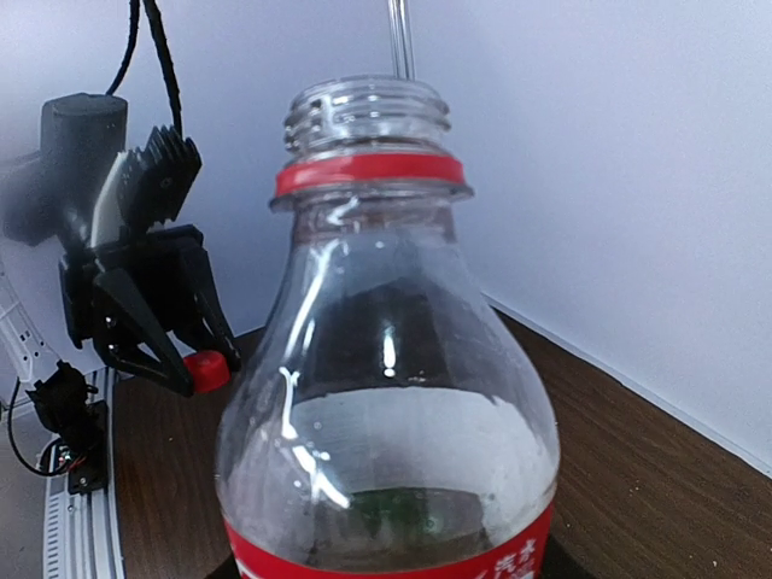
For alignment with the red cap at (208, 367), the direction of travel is left.
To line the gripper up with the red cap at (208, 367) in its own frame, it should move 10.1 centimeters left and 3.4 centimeters down.
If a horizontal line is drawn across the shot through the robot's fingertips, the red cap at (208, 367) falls above it.
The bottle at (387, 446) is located 4.8 centimeters from the end effector's fingertips.
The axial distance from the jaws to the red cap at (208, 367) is 10.6 centimeters.
